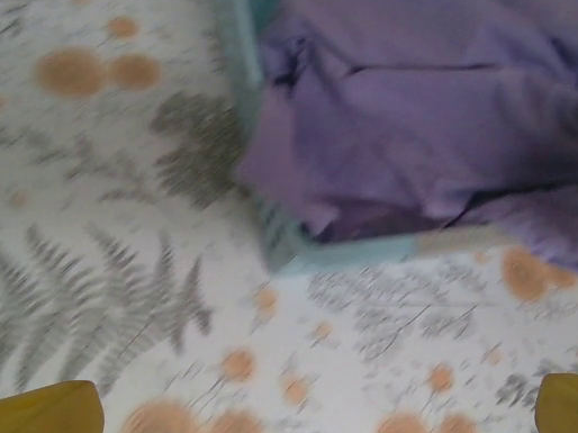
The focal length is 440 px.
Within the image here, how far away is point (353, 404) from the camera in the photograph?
26.8cm

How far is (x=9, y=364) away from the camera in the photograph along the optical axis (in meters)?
0.23

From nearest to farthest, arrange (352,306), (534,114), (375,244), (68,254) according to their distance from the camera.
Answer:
(375,244), (534,114), (68,254), (352,306)

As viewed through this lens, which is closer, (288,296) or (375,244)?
(375,244)

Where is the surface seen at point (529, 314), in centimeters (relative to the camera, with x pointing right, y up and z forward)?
(18.8, -7.6, 32.8)

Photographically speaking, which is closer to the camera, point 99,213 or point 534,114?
point 534,114

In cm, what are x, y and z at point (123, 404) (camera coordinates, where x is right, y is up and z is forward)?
(-9.0, -10.2, 23.6)

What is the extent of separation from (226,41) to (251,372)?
0.24 m

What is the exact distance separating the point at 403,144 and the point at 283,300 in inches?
4.85

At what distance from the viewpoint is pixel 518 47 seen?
25.4 centimetres

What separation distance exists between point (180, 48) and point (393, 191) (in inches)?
7.55

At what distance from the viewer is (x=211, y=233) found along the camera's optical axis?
0.29 meters

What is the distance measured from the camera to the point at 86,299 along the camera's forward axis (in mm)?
251

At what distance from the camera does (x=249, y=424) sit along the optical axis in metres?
0.25

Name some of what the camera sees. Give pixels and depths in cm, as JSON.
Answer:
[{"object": "t-shirt", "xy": [442, 91], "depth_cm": 25.5}]

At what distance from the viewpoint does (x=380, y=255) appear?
223 mm

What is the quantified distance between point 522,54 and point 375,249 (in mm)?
150

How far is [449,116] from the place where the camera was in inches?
10.09
